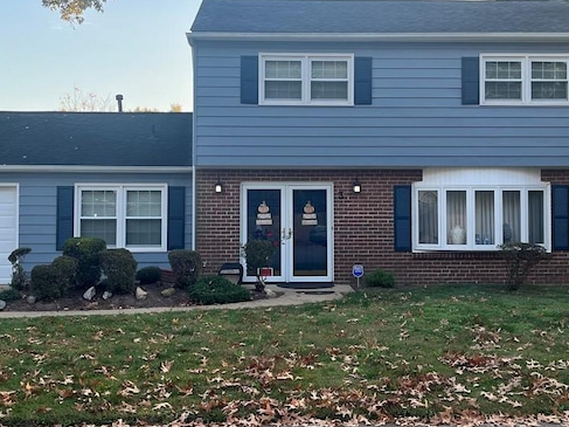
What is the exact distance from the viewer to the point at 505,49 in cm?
1290

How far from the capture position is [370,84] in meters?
12.9

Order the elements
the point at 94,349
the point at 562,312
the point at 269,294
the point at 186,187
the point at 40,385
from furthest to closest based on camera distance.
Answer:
the point at 186,187
the point at 269,294
the point at 562,312
the point at 94,349
the point at 40,385

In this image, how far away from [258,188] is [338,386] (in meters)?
7.45

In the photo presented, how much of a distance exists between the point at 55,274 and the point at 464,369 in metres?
7.03

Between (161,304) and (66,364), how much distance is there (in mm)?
3911

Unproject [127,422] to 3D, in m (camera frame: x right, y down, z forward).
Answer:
(-1.32, 1.76, 5.43)

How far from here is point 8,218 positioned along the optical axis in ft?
45.1

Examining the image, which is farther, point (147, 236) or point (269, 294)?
point (147, 236)

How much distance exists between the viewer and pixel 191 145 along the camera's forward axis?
14.8m

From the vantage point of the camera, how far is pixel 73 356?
23.6 feet

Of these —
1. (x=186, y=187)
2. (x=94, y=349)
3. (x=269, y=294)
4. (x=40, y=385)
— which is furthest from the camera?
(x=186, y=187)

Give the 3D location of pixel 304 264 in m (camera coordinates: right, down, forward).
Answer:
(0.41, 1.07, 13.26)

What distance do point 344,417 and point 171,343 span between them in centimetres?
299

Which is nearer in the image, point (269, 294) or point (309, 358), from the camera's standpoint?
point (309, 358)

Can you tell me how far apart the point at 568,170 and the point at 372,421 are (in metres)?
9.70

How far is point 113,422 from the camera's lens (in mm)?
5416

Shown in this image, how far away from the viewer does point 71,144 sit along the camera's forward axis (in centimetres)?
1462

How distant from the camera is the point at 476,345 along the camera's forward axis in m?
7.61

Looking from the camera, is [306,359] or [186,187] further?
[186,187]

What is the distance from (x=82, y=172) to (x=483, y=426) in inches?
418

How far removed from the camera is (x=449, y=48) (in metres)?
12.9

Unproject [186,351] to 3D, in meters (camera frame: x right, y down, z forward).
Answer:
(-1.14, 1.59, 7.42)
